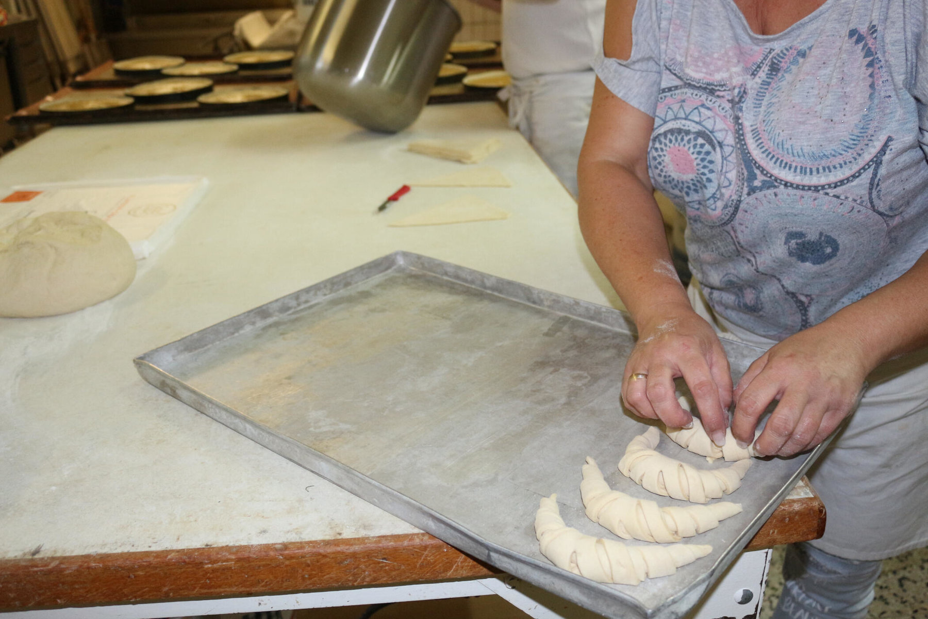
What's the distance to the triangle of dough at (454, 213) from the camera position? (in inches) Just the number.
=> 61.6
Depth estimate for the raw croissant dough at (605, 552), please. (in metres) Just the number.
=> 0.758
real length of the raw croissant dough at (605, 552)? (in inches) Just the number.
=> 5.1
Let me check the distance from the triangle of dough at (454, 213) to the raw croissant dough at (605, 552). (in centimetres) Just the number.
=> 88.4
